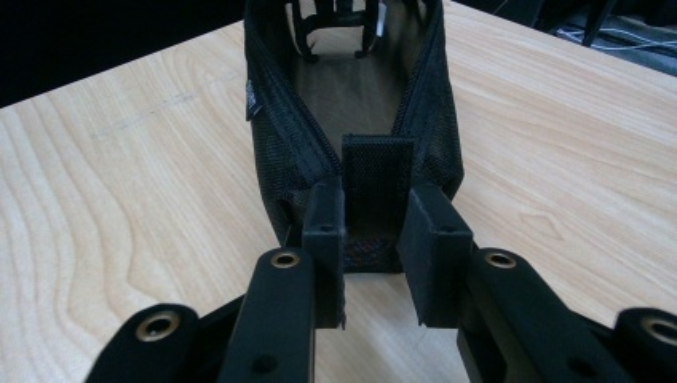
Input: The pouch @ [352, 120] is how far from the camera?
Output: That's 21.8 cm.
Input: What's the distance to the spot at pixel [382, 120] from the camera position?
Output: It's 21.6 cm away.
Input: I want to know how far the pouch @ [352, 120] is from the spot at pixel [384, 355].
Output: Somewhere around 13.7 cm.
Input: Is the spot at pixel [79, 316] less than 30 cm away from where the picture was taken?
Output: yes
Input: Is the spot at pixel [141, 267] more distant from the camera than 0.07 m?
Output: yes
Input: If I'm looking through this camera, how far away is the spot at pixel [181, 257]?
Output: Estimated at 16.4 cm.
